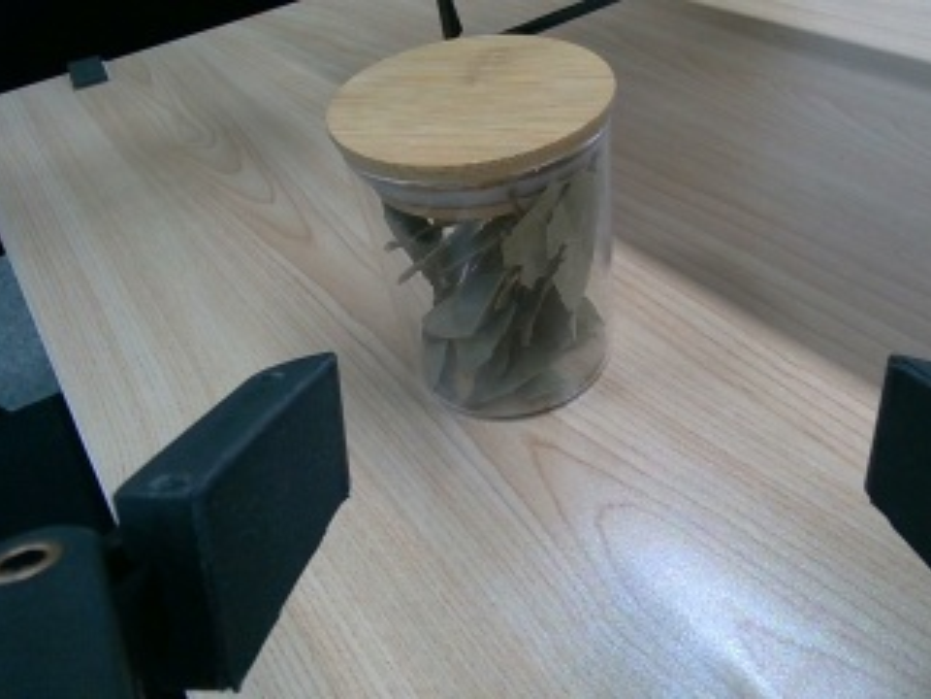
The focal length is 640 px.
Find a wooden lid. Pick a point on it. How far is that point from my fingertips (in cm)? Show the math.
Where the fingertips would meet: at (601, 385), depth ≈ 11.2 cm
Wooden lid: at (472, 109), depth ≈ 14.0 cm
Ahead = object depth - fingertip depth = 14.0 - 11.2 = 2.8 cm
Right of the fingertips ≈ -2.6 cm
Down from the fingertips ≈ -5.9 cm
Total distance = √(ahead² + right² + down²) = √(2.8² + (-2.6)² + (-5.9)²) = 7.0 cm
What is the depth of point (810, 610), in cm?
14.1
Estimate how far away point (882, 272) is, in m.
0.22
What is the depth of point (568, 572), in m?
0.15
